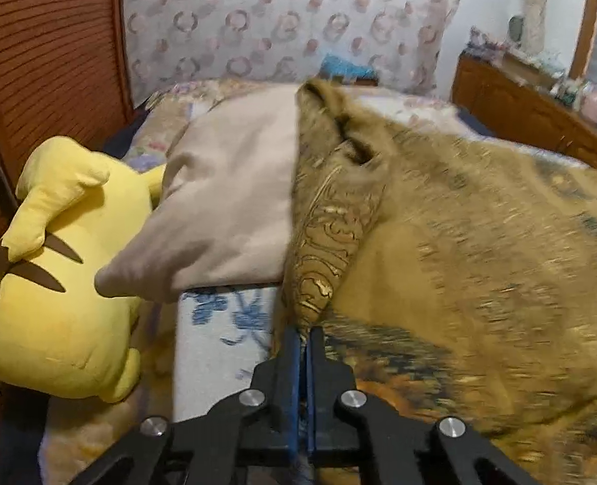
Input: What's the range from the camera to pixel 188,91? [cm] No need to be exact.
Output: 114 centimeters
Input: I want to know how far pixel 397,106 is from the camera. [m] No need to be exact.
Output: 1.25 meters
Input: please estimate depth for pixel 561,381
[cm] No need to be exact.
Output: 12 centimeters
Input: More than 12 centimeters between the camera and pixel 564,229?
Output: yes
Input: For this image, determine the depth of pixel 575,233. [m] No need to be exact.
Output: 0.23 meters
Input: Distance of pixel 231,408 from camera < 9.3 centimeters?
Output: yes
